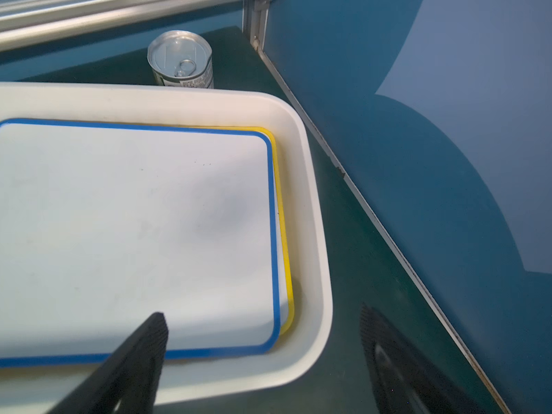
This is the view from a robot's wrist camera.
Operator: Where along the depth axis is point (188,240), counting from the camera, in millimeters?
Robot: It's 240mm away.
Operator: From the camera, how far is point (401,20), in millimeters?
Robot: Approximately 222mm.
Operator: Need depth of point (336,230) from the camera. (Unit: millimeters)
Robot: The camera is 300mm from point (336,230).
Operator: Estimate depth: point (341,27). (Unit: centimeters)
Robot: 27.8cm from the camera.
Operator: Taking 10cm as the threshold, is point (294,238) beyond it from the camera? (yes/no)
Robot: yes
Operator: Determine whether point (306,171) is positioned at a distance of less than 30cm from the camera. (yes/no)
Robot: yes
